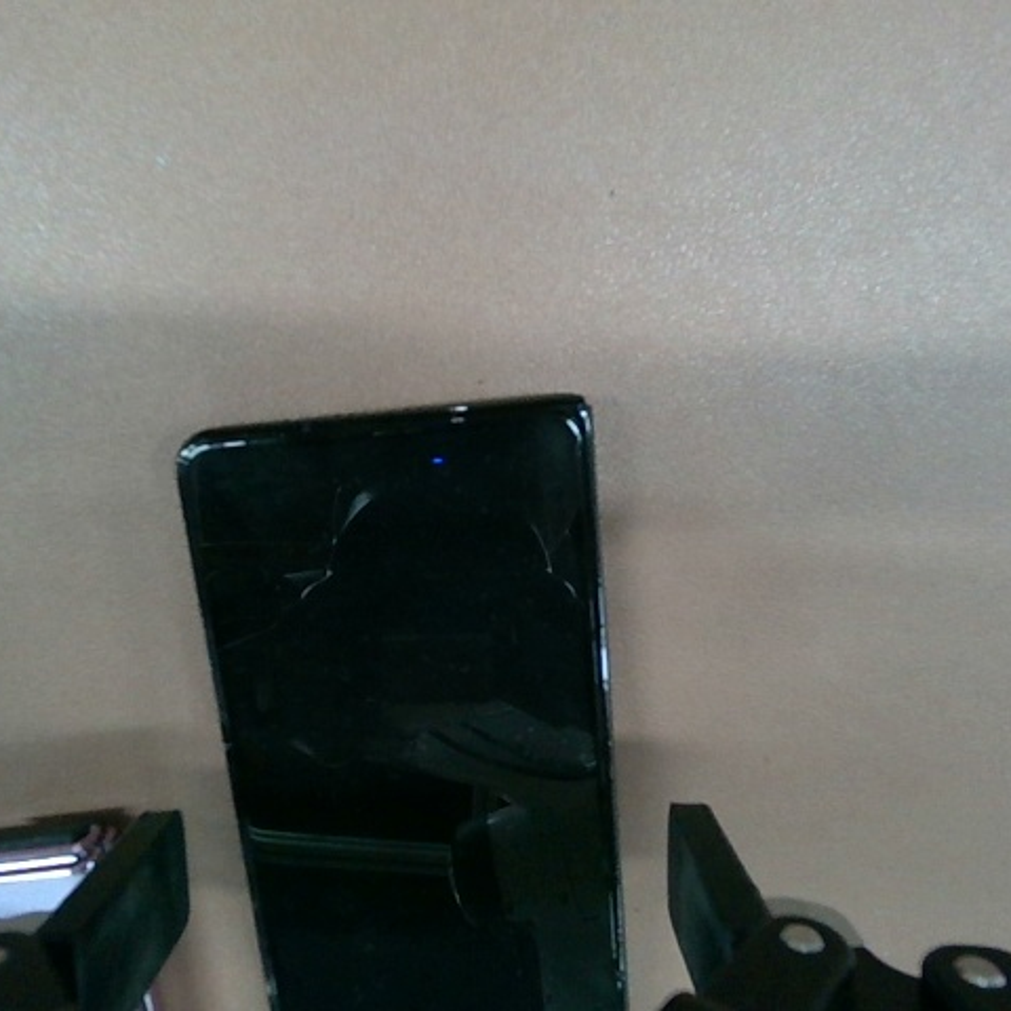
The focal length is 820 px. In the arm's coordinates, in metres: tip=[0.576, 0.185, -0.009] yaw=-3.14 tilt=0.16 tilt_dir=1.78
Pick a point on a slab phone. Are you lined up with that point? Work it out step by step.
Slab phone: pixel (420, 917)
Going straight down, the gripper lands at: (431, 823)
Error right in the picture ≈ -0.002 m
Error up in the picture ≈ -0.015 m
Picture right, in the arm's axes = (cos(yaw), sin(yaw)) = (cos(-3.14), sin(-3.14)) = (-1.000, -0.002)
Picture up, in the arm's axes = (-sin(yaw), cos(yaw)) = (0.002, -1.000)
Move = error right × picture right + error up × picture up = -0.002 × (-1.000, -0.002) + (-0.015) × (0.002, -1.000) = (0.002, 0.015) m
Goal = tip + move = (0.576, 0.185) + (0.002, 0.015) = (0.578, 0.200) m
Length of the move = √(0.002² + 0.015²) = 0.015 m
Lined up (within 0.02 m)? 0.015 < 0.02, so yes
